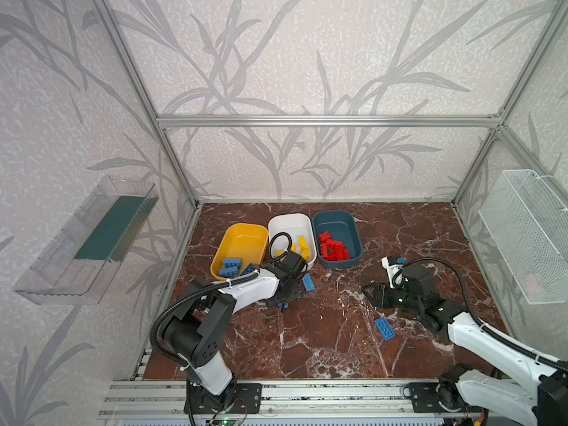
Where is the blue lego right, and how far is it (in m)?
(381, 323), 0.867 m
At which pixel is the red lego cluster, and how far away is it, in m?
(332, 250), 1.038 m
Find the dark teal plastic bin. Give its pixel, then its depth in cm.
(342, 225), 113.6 cm
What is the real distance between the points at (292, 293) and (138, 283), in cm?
50.9
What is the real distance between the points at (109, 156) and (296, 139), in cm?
58.7
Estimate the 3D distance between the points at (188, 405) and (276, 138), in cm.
88.3
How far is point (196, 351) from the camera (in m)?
0.455
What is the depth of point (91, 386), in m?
0.710
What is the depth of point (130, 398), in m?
0.765
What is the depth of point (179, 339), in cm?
47.1
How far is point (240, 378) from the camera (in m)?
0.787
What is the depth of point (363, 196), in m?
1.268
